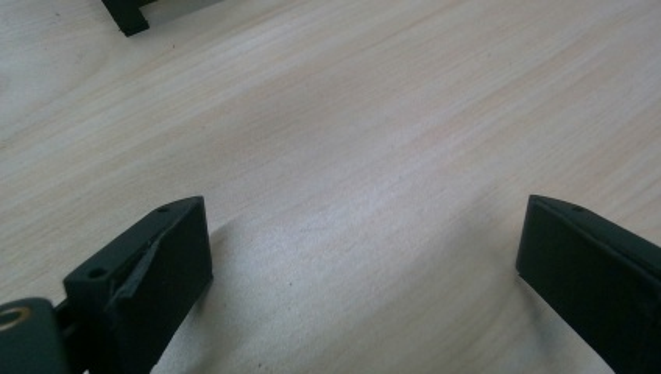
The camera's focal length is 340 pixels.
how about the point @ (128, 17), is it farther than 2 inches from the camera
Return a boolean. True
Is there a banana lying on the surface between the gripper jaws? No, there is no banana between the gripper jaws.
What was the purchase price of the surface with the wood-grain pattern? The purchase price of the surface cannot be determined from the photo.
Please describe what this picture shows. The picture shows two dark gripper jaws at the lower left and right above a pale wood-grain surface, with part of a dark object visible at the top left edge.
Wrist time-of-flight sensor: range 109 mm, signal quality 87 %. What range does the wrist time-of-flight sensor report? The wrist time-of-flight sensor reports a range of 109 mm.
